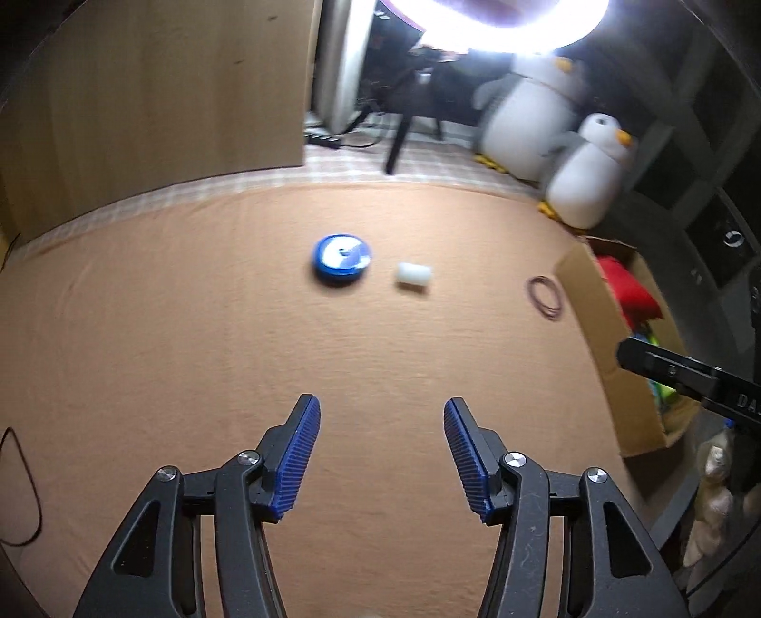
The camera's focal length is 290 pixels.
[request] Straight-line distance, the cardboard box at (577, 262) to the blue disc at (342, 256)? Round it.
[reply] They're about 0.26 meters apart.
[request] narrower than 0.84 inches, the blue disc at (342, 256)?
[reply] no
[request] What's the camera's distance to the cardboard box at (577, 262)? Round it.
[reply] Looks like 0.28 meters.
